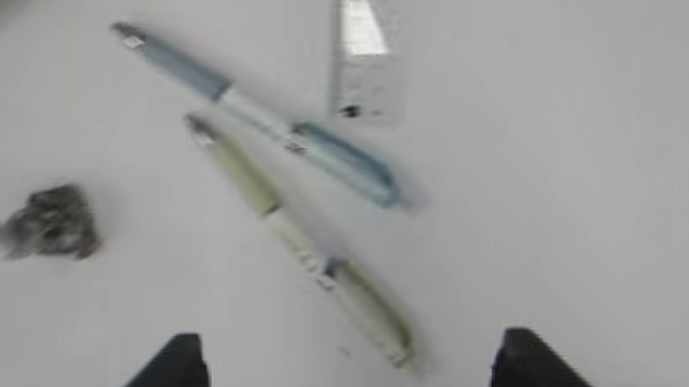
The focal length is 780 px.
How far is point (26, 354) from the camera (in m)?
0.348
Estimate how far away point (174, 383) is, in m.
0.098
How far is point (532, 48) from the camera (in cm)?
33.1
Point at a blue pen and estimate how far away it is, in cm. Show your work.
Position in the image: (303, 139)
Edge pixels: (114, 24), (399, 195)
Apparent span = sqrt((399 - 114)^2 + (195 - 24)^2) = 332 px
Real span ≈ 14.2 cm
Depth = focal length * real span / apparent span = 780 * 14.2 / 332 = 33.4 cm
